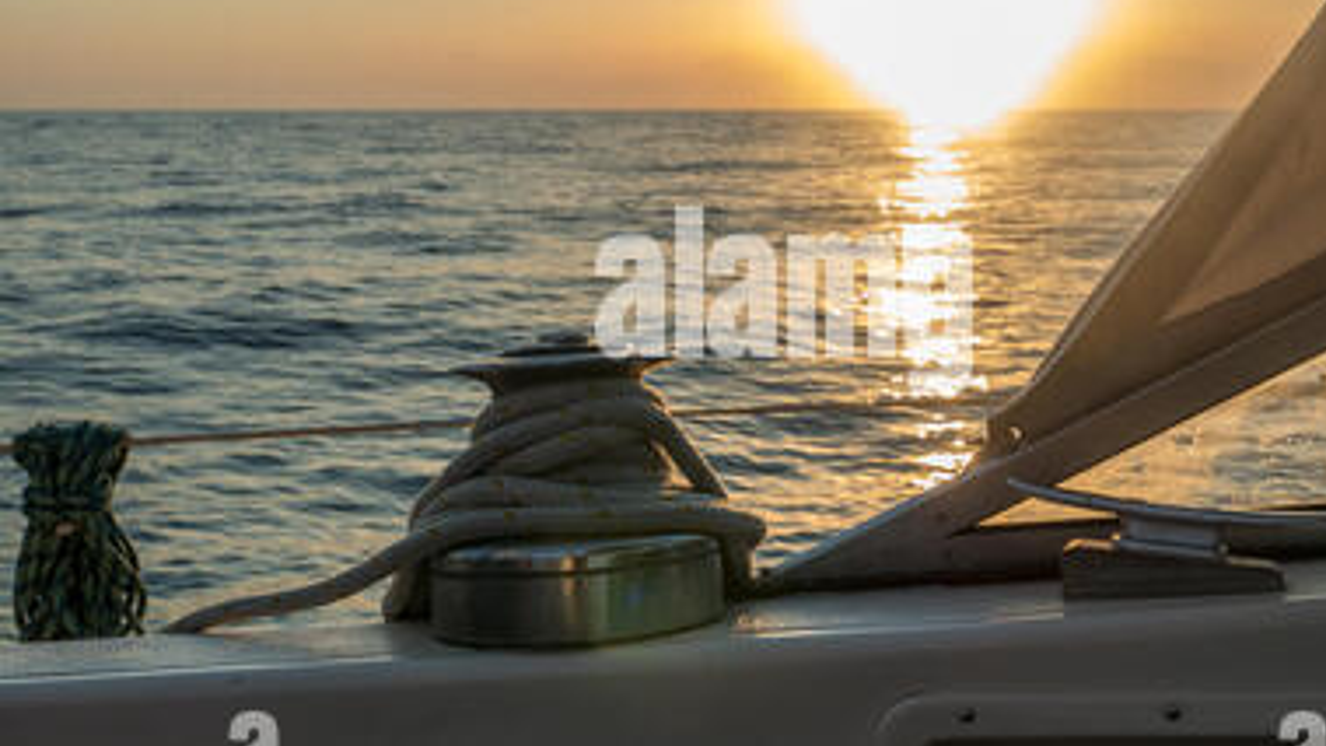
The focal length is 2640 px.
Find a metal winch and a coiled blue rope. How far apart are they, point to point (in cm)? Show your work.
Metal winch: pixel (565, 488), depth ≈ 133.9 cm
Coiled blue rope: pixel (75, 537), depth ≈ 155.4 cm
Offset in the image plane ≈ 30.9 cm
Depth offset = 155.4 - 133.9 = 21.5 cm
Distance = √(offset in the image plane² + depth offset²) = √(30.9² + 21.5²) = 37.6 cm
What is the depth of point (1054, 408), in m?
1.368
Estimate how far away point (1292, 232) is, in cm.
132.1
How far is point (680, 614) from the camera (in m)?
1.311
